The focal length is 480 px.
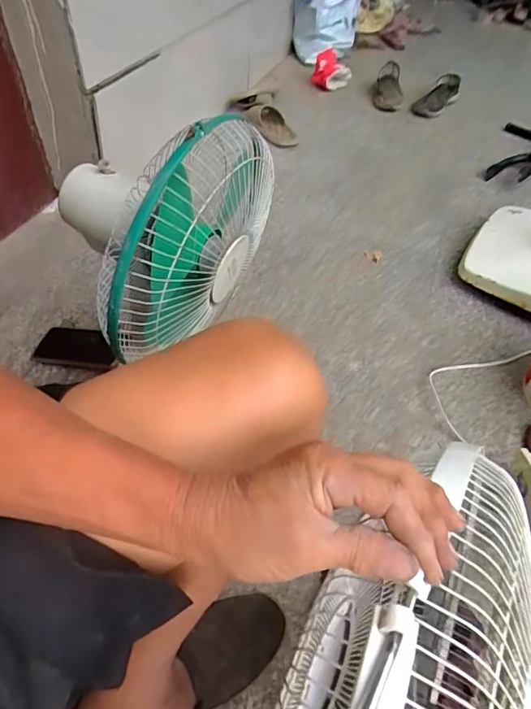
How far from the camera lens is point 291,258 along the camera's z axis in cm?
107.8

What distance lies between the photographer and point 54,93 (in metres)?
0.957

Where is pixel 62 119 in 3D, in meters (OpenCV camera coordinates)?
(-0.430, -0.496, 1.007)

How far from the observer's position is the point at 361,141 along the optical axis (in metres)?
1.366

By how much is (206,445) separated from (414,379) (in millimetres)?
624

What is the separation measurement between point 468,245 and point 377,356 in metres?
0.370

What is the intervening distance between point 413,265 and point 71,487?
0.956 meters

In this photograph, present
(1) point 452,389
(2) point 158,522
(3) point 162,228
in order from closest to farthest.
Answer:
(2) point 158,522 < (3) point 162,228 < (1) point 452,389

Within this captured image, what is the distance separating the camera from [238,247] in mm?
575

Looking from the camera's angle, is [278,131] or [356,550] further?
[278,131]

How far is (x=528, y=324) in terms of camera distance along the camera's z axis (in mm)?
951

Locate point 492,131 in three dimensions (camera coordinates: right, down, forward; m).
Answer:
(0.675, -0.663, 1.416)

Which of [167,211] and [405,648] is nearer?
[405,648]

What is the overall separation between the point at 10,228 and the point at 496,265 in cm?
105.4

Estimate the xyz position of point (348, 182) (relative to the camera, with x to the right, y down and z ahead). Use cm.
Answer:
(22.3, -46.0, 127.5)

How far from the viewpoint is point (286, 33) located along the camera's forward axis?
5.774ft

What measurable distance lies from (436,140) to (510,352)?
2.653ft

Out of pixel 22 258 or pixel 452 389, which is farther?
pixel 22 258

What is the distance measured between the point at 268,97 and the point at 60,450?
56.85 inches

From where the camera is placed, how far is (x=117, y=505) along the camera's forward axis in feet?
0.810

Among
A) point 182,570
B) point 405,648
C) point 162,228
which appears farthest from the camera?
point 162,228

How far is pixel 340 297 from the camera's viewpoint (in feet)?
3.251

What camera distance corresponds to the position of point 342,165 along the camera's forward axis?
130.8 centimetres
